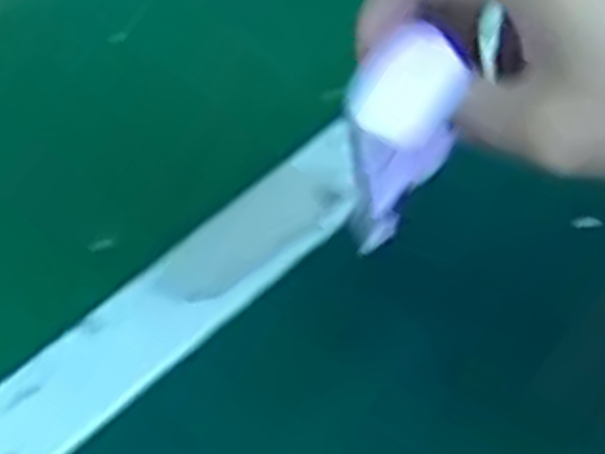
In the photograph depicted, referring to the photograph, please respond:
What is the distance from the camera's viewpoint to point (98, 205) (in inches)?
39.66

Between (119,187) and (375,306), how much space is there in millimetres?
429

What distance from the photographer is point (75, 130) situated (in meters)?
0.976

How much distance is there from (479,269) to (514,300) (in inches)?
0.98

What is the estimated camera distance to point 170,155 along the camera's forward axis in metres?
1.040

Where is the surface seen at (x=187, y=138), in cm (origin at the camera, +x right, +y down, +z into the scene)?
(-9.5, -7.3, 104.0)

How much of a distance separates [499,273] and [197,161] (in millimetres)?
501

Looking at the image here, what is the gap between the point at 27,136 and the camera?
0.953 metres

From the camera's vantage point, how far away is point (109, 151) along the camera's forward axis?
100.2 centimetres

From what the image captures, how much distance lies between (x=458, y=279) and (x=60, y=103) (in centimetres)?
46.2

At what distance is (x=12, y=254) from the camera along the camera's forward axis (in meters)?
0.935

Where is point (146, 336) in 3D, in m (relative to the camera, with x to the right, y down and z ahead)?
(-0.059, 0.041, 0.479)

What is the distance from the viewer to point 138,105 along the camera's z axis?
1.001 metres

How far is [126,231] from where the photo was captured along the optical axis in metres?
1.031

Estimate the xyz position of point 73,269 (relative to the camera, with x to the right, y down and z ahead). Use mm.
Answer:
(-177, 33, 975)

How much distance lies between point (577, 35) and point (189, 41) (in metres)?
0.659

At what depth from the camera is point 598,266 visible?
556mm
